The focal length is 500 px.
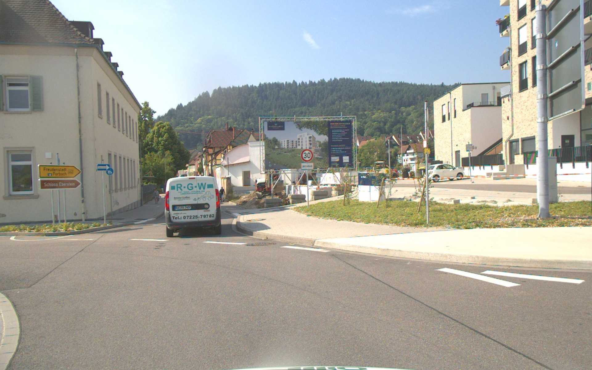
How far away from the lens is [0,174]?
24.8m

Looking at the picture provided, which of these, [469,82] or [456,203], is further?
[469,82]

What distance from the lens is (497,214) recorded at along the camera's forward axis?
14.4 m

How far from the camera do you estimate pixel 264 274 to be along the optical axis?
8.15m

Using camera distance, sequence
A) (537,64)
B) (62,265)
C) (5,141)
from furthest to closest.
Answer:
(5,141) → (537,64) → (62,265)

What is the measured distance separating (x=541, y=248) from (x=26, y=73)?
982 inches

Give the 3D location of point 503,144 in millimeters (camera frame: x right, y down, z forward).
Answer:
(20189, -3534, 49603)

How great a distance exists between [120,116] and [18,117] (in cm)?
1138

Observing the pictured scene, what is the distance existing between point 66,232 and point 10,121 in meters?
9.78

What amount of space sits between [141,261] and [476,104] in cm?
5973

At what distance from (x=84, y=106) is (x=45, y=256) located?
632 inches

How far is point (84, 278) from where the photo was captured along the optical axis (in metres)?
7.99

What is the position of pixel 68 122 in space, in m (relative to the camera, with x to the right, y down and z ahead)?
(-11.88, -2.90, 25.49)

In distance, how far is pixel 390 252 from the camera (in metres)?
10.2

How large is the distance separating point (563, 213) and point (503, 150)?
38.2m

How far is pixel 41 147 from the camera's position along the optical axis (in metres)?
25.2

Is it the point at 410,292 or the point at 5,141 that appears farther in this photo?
the point at 5,141

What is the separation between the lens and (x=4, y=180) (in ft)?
81.6

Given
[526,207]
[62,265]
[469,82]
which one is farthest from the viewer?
[469,82]

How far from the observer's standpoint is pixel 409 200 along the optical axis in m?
20.5

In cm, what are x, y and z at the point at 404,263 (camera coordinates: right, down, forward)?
(191, 142, 915)

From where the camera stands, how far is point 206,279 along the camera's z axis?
7.81m

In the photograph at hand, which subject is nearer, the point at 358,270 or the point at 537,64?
the point at 358,270
